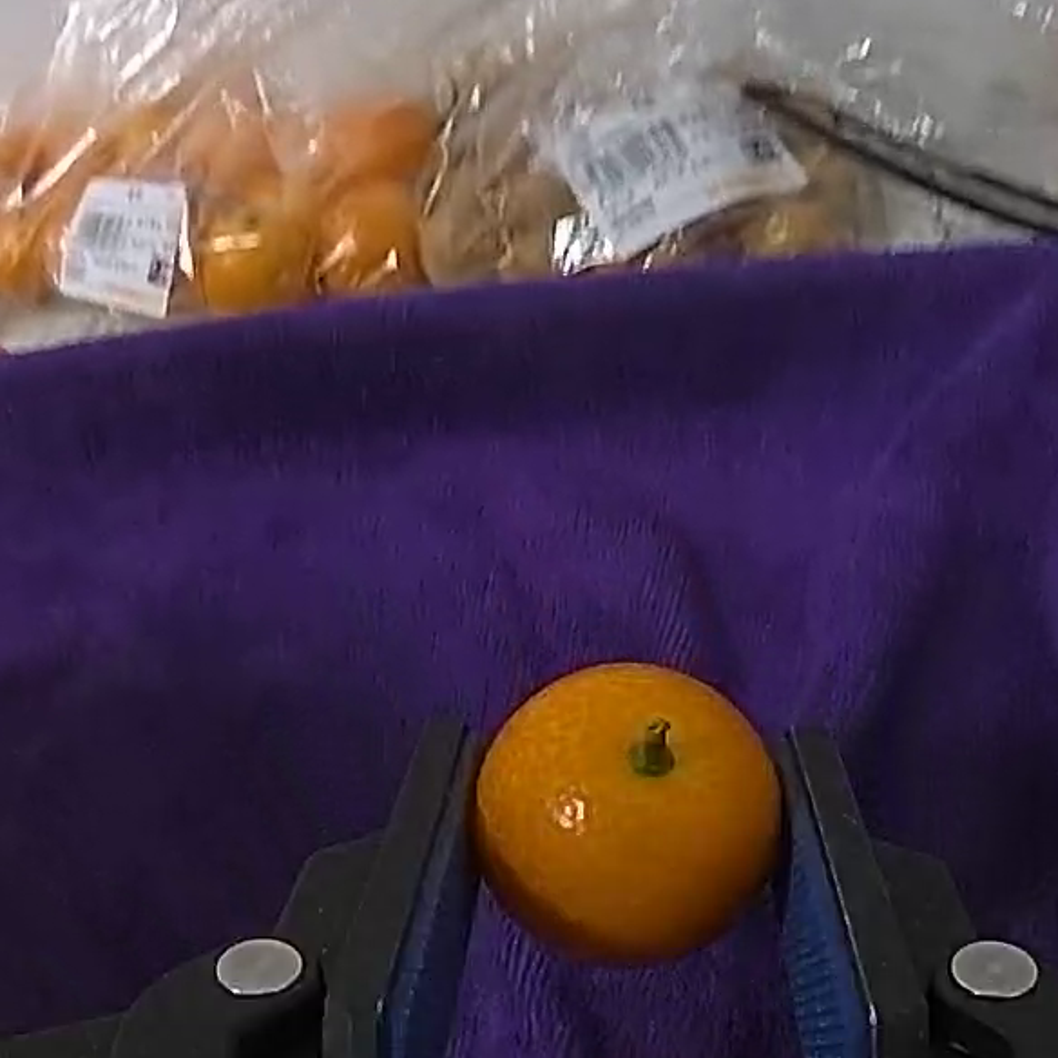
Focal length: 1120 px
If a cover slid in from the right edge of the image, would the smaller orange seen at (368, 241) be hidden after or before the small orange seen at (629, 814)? after
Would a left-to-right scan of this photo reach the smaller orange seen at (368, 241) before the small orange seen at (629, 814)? yes
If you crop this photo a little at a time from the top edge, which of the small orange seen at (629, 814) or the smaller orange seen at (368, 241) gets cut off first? the smaller orange
